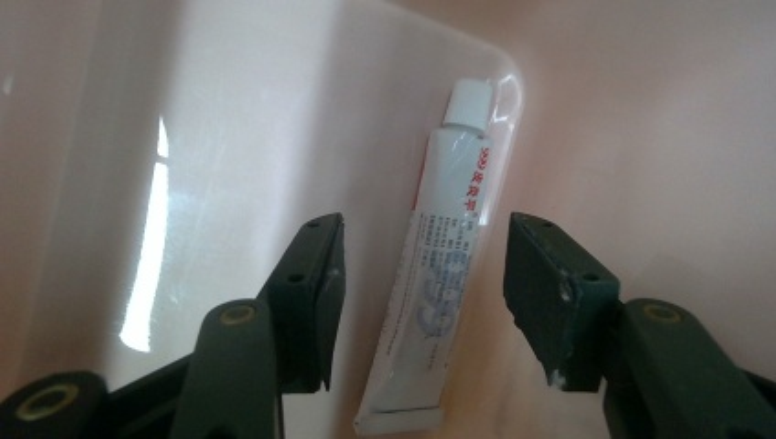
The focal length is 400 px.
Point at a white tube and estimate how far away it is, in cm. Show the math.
Location: (399, 405)
Edge pixels: (403, 253), (467, 270)
Span in pixels = √((467 − 403)² + (270 − 253)²) = 66 px
Physical span ≈ 2.3 cm
Depth = focal length × physical span ÷ span in pixels = 400 × 2.3 ÷ 66 = 13.9 cm
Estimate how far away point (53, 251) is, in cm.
11.9
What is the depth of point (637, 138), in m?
0.104
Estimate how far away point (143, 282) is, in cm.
12.8
